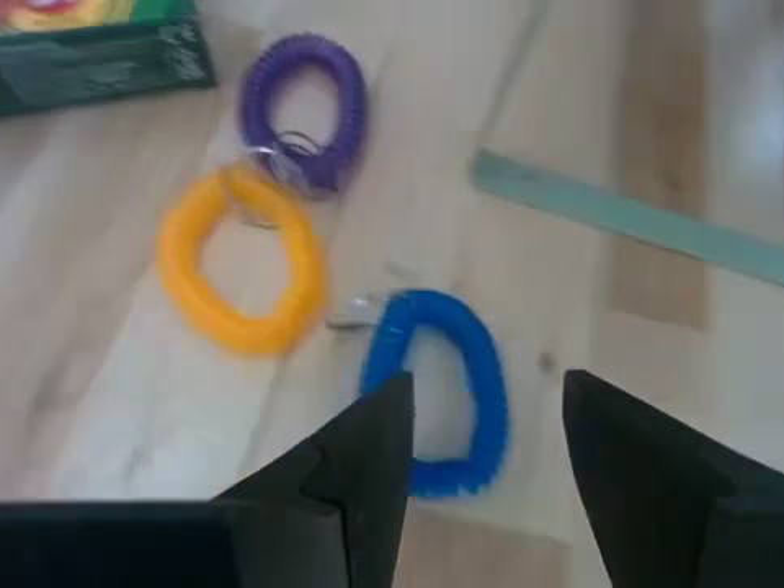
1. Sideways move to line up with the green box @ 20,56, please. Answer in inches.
5.1 inches to the left
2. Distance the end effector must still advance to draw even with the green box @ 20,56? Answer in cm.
6.3 centimetres
